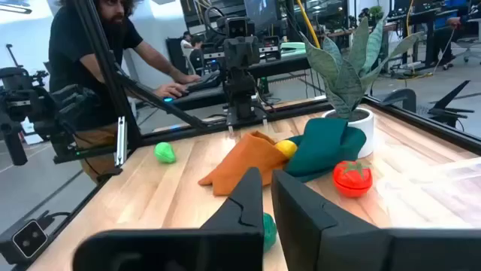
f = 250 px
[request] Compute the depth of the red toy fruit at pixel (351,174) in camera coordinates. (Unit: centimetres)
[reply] 35.2 cm.
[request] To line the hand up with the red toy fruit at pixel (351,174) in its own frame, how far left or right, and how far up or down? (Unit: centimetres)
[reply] Right by 15.0 cm, down by 11.6 cm.
